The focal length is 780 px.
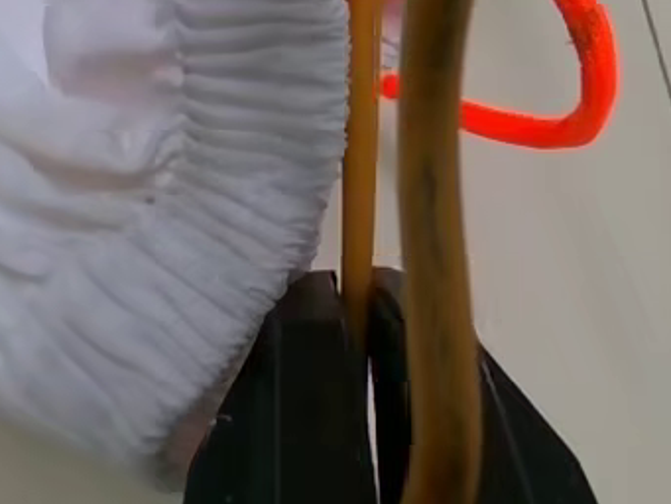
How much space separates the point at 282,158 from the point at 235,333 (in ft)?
0.062

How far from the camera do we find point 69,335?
83 millimetres

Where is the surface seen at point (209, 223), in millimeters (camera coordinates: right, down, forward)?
(-13, -3, 82)

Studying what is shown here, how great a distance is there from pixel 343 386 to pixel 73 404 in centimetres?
3.1

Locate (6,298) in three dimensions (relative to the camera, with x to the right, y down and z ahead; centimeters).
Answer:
(-3.7, 0.5, 8.6)

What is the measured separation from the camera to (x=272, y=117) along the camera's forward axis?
80 mm

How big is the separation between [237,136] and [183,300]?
0.72 inches

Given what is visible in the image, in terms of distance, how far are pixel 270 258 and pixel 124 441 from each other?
0.080ft

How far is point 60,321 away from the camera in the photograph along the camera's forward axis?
0.084 m

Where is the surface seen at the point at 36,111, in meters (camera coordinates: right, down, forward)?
(-0.036, -0.017, 0.090)

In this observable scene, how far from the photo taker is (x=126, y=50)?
0.086m

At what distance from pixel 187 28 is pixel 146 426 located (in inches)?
1.66

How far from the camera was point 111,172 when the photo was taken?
3.41 inches

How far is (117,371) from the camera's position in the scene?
0.081 m

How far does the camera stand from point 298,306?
0.239 feet

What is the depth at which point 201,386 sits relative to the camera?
8.0 cm

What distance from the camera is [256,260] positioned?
0.265 feet
